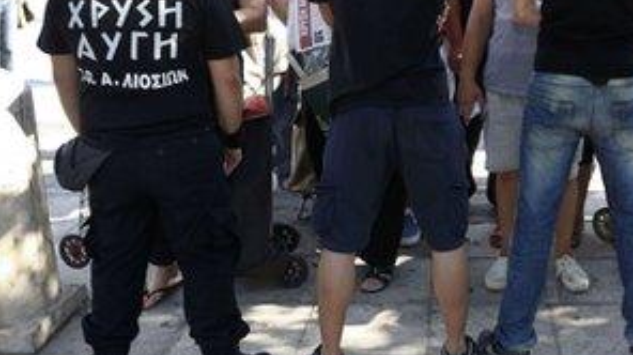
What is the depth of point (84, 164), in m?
3.13
